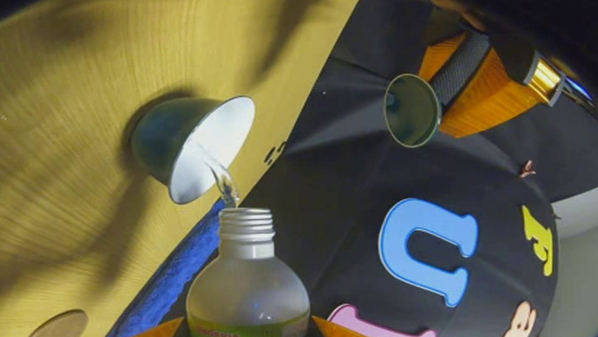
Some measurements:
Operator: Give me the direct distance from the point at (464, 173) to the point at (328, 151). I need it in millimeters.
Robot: ~405 millimeters
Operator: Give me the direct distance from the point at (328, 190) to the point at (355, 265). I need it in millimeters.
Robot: ~206 millimeters
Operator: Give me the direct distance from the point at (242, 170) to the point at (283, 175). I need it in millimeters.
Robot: ~198 millimeters
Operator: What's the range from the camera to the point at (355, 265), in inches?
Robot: Maybe 20.7 inches.
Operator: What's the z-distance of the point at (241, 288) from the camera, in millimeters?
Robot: About 101 millimeters.
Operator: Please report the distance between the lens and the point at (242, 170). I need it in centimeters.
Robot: Looks like 46.6 centimeters.
